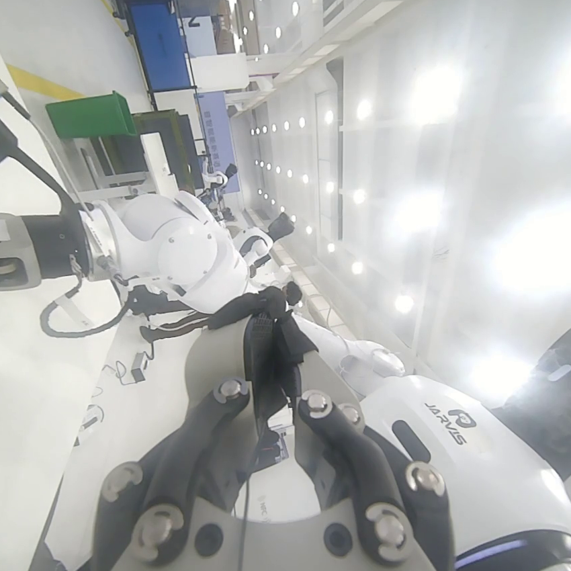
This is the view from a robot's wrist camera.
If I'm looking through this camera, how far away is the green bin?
It's roughly 1.99 meters from the lens.
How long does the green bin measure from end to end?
Roughly 0.53 meters.
